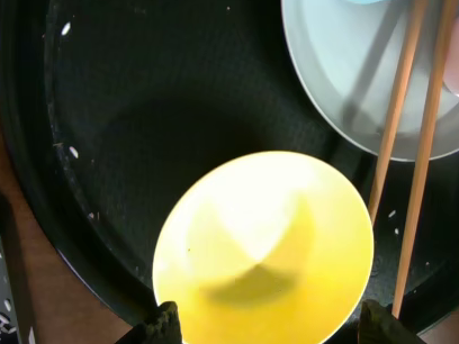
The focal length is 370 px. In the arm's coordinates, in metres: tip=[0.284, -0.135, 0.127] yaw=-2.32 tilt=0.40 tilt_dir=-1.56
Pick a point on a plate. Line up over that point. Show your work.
Plate: pixel (344, 36)
Where the gripper would land: (207, 209)
Gap right in the picture ~ 0.088 m
Gap up in the picture ~ 0.104 m
Picture right, in the arm's axes = (cos(yaw), sin(yaw)) = (cos(-2.32), sin(-2.32)) = (-0.681, -0.732)
Picture up, in the arm's axes = (-sin(yaw), cos(yaw)) = (0.732, -0.681)
Move = gap right * picture right + gap up * picture up = 0.088 * (-0.681, -0.732) + 0.104 * (0.732, -0.681) = (0.016, -0.135) m
Target = tip + move = (0.284, -0.135) + (0.016, -0.135) = (0.300, -0.270) m
Distance to move = sqrt(0.016**2 + (-0.135)**2) = 0.136 m
Lined up to begin with (within 0.02 m)? 0.136 >= 0.02, so no
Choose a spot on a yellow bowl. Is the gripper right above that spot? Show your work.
Yellow bowl: pixel (264, 253)
Where the gripper would land: (207, 209)
Gap right in the picture ~ 0.038 m
Gap up in the picture ~ -0.034 m
Picture right, in the arm's axes = (cos(yaw), sin(yaw)) = (cos(-2.32), sin(-2.32)) = (-0.681, -0.732)
Picture up, in the arm's axes = (-sin(yaw), cos(yaw)) = (0.732, -0.681)
Move = gap right * picture right + gap up * picture up = 0.038 * (-0.681, -0.732) + (-0.034) * (0.732, -0.681) = (-0.051, -0.005) m
Target = tip + move = (0.284, -0.135) + (-0.051, -0.005) = (0.233, -0.140) m
Distance to move = sqrt((-0.051)**2 + (-0.005)**2) = 0.051 m
Lined up (within 0.02 m)? 0.051 >= 0.02, so no
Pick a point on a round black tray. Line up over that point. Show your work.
Round black tray: pixel (160, 89)
Where the gripper would land: (207, 209)
Gap right in the picture ~ -0.023 m
Gap up in the picture ~ 0.069 m
Picture right, in the arm's axes = (cos(yaw), sin(yaw)) = (cos(-2.32), sin(-2.32)) = (-0.681, -0.732)
Picture up, in the arm's axes = (-sin(yaw), cos(yaw)) = (0.732, -0.681)
Move = gap right * picture right + gap up * picture up = -0.023 * (-0.681, -0.732) + 0.069 * (0.732, -0.681) = (0.066, -0.030) m
Target = tip + move = (0.284, -0.135) + (0.066, -0.030) = (0.350, -0.165) m
Distance to move = sqrt(0.066**2 + (-0.030)**2) = 0.072 m
Lined up to begin with (within 0.02 m)? 0.072 >= 0.02, so no
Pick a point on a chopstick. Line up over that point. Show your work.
Chopstick: pixel (452, 16)
Where the gripper would land: (207, 209)
Gap right in the picture ~ 0.162 m
Gap up in the picture ~ 0.121 m
Picture right, in the arm's axes = (cos(yaw), sin(yaw)) = (cos(-2.32), sin(-2.32)) = (-0.681, -0.732)
Picture up, in the arm's axes = (-sin(yaw), cos(yaw)) = (0.732, -0.681)
Move = gap right * picture right + gap up * picture up = 0.162 * (-0.681, -0.732) + 0.121 * (0.732, -0.681) = (-0.022, -0.201) m
Target = tip + move = (0.284, -0.135) + (-0.022, -0.201) = (0.262, -0.336) m
Distance to move = sqrt((-0.022)**2 + (-0.201)**2) = 0.202 m
Lined up to begin with (within 0.02 m)? 0.202 >= 0.02, so no
